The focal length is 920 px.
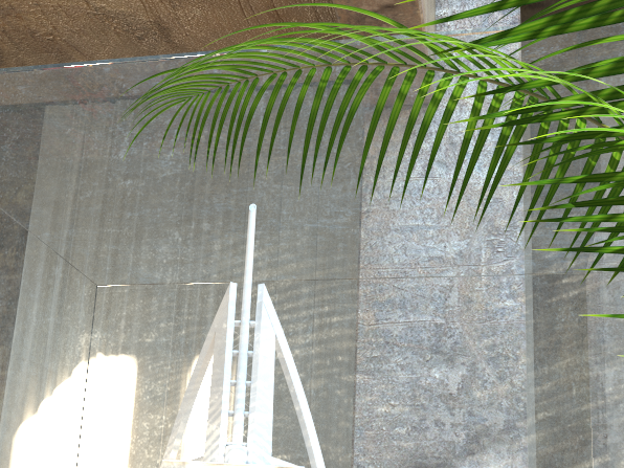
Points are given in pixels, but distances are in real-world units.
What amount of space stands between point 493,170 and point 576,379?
60149 millimetres

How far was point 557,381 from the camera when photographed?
6113 cm

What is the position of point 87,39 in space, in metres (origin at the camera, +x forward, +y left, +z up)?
(4.96, 1.18, 1.01)

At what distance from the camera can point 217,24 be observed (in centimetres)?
479

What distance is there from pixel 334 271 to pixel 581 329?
55.2 ft

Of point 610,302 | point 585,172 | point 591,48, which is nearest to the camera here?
point 585,172

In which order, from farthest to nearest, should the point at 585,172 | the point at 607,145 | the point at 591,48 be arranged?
the point at 591,48 → the point at 585,172 → the point at 607,145

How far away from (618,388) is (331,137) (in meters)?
50.7

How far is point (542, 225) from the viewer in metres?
59.2

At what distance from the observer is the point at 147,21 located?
4794 mm

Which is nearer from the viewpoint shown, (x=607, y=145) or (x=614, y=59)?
(x=607, y=145)

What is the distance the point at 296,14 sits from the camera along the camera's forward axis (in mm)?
4691

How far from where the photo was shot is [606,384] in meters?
47.3

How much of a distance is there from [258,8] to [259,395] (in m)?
33.2

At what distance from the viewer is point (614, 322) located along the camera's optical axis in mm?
49156

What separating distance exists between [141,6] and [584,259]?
56.2 meters

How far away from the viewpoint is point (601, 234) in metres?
48.4

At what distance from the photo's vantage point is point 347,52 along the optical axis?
1.65 feet

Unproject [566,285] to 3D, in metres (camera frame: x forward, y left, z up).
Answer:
(61.62, -16.94, -3.47)

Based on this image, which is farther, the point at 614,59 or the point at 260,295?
the point at 260,295

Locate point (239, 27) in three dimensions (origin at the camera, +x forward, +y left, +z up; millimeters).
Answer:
(4811, 370, 1031)

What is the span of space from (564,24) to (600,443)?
1891 inches

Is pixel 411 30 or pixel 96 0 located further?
pixel 96 0
